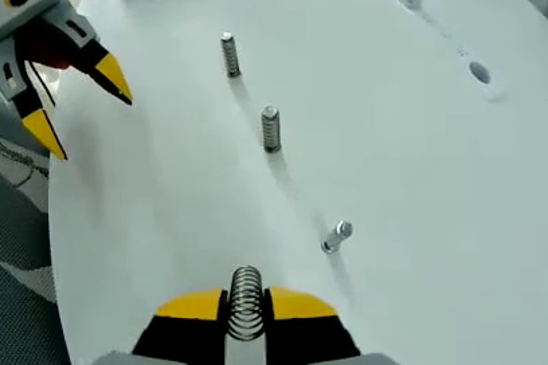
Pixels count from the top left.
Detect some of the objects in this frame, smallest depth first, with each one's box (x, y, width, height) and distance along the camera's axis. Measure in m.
- silver metal bolt: [322, 220, 31, 34]; 0.172 m
- silver metal bolt: [262, 106, 20, 47]; 0.221 m
- silver metal bolt: [222, 32, 20, 46]; 0.278 m

